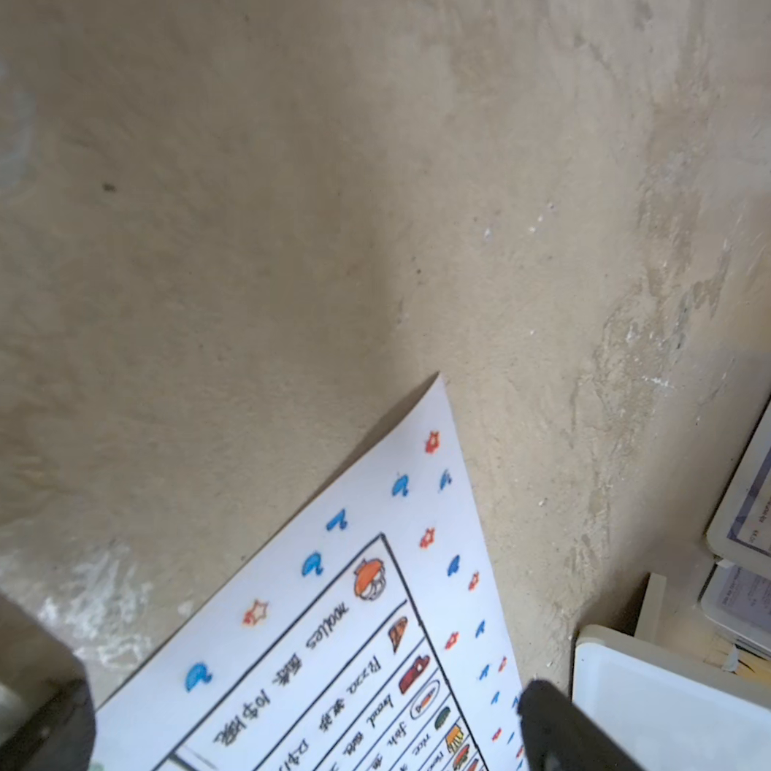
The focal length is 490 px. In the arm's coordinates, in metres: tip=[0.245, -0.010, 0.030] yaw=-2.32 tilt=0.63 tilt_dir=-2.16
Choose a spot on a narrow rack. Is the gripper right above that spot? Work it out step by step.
Narrow rack: pixel (753, 758)
Where the gripper would land: (243, 621)
Error right in the picture ≈ 0.221 m
Error up in the picture ≈ -0.137 m
Picture right, in the arm's axes = (cos(yaw), sin(yaw)) = (cos(-2.32), sin(-2.32)) = (-0.681, -0.732)
Picture up, in the arm's axes = (-sin(yaw), cos(yaw)) = (0.732, -0.681)
Move = error right · picture right + error up · picture up = 0.221 · (-0.681, -0.732) + (-0.137) · (0.732, -0.681) = (-0.251, -0.068) m
New position = tip + move = (0.245, -0.010) + (-0.251, -0.068) = (-0.006, -0.078) m
Length of the move = √((-0.251)² + (-0.068)²) = 0.260 m
Lined up (within 0.02 m)? 0.260 ≥ 0.02, so no
